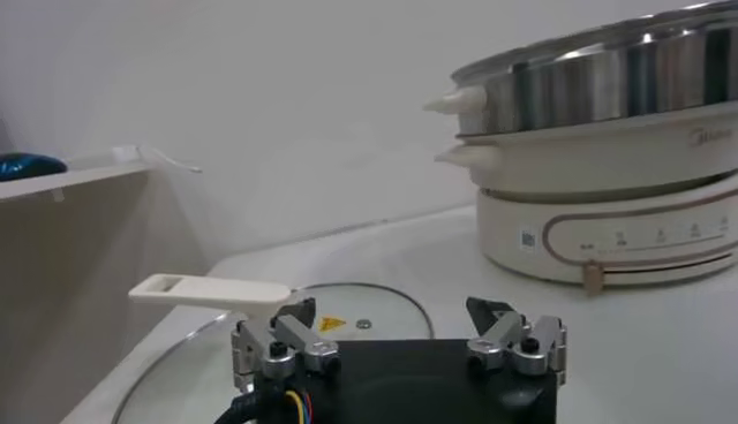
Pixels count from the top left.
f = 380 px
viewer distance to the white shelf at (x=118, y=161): 70.2 cm
